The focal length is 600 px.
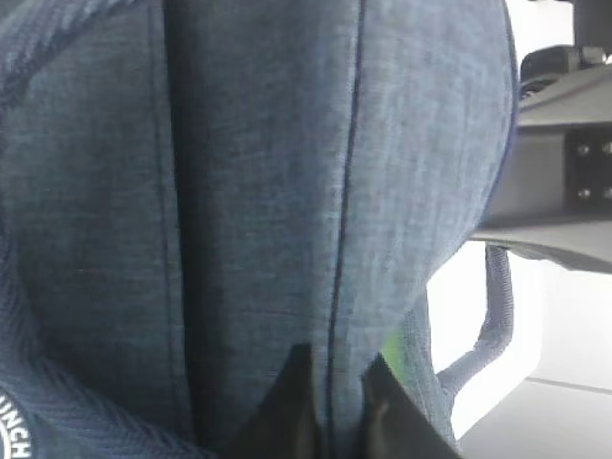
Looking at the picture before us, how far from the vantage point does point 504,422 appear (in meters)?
1.084

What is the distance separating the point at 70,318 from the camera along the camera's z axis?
0.128 meters

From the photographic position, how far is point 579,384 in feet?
3.307

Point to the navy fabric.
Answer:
(265,164)

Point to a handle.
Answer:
(5,273)

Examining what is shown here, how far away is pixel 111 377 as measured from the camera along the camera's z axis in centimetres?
12.8

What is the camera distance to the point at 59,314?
0.420 ft
